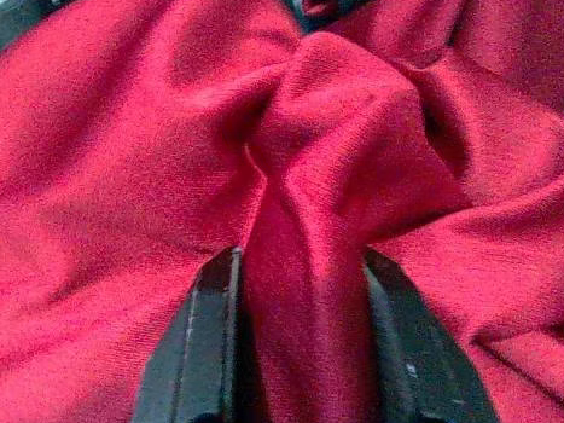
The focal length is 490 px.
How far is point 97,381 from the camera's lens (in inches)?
3.42

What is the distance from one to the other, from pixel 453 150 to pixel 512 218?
0.020 m

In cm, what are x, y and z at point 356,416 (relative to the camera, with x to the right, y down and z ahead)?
(1.1, 3.1, 7.6)

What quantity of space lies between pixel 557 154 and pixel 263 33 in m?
0.072

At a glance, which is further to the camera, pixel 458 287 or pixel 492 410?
pixel 458 287

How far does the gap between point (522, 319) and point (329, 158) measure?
0.051 metres

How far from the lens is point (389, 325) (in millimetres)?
76

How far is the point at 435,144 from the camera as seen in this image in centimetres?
11.8

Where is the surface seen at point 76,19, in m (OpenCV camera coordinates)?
(-0.047, -0.044, 0.108)

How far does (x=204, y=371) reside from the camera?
70 mm

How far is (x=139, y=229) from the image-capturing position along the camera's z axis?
106 mm

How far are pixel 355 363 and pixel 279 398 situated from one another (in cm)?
1.4

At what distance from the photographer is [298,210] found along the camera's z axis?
0.291 ft

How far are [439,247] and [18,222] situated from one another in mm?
90

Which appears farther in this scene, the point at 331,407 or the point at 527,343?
the point at 527,343

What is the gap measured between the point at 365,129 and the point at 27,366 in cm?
7.8

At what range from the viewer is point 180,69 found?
0.106 m

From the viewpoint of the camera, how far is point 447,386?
0.070 meters

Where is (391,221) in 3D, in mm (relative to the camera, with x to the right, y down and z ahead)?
(24, 2, 109)

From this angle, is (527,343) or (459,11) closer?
(527,343)

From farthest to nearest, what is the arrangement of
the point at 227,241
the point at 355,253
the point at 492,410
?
1. the point at 227,241
2. the point at 355,253
3. the point at 492,410

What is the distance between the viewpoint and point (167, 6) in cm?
11.0

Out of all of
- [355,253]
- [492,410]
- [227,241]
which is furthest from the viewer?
[227,241]
